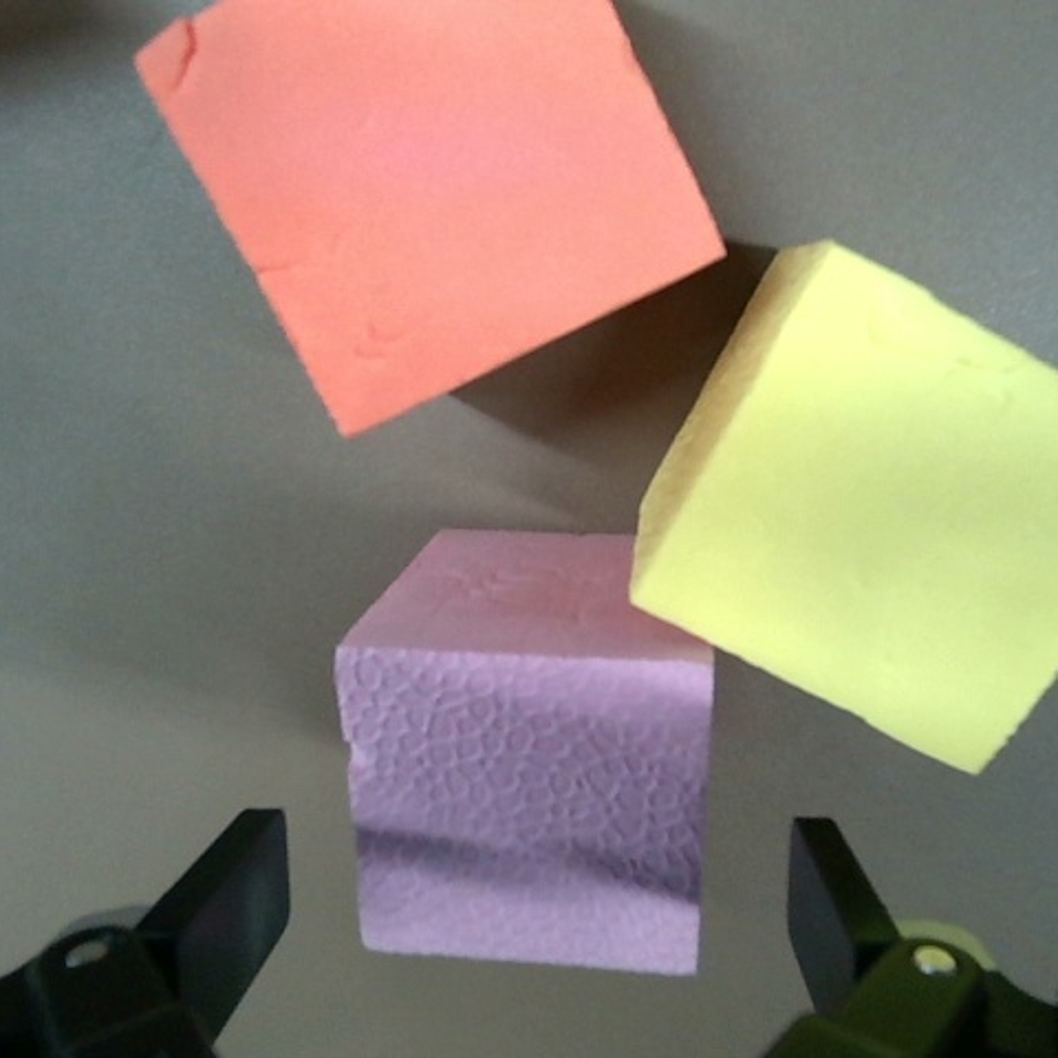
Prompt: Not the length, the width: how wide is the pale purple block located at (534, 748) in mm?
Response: 58 mm

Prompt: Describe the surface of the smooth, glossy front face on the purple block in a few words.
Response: Not smooth; it has a bumpy, cell-like texture.

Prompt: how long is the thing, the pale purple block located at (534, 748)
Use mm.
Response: 83 mm

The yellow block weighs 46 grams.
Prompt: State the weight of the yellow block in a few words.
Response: 46 grams

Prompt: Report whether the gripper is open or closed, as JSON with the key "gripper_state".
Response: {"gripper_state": "open"}

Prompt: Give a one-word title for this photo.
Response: Blocks

